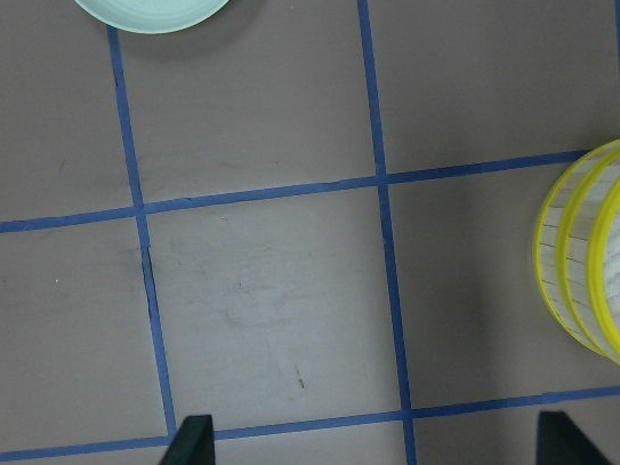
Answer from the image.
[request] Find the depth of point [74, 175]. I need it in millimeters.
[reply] 532 mm
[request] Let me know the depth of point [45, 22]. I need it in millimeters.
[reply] 520 mm
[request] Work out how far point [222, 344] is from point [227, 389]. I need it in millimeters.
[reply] 47 mm
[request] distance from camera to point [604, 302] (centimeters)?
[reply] 38.8 cm
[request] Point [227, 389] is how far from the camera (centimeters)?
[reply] 54.3 cm
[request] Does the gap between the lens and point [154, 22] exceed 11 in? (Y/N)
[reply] Y
